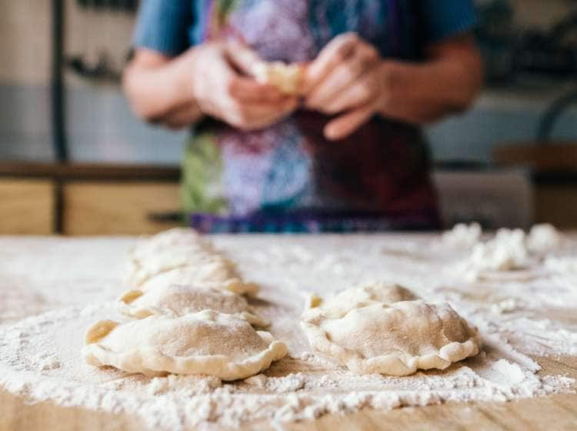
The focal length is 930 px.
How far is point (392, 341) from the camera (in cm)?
44.5
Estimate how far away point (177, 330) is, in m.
0.44
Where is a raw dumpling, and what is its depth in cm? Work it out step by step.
Pixel: (183, 345)
Opposite edges: (86, 342), (286, 349)
Size in pixels = sqrt((286 - 86)**2 + (349 - 342)**2) = 200 px
Real size ~ 9.3 cm
Distance from the camera = focal length * real size / size in pixels = 930 * 9.3 / 200 = 43.2 cm
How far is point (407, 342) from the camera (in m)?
0.45
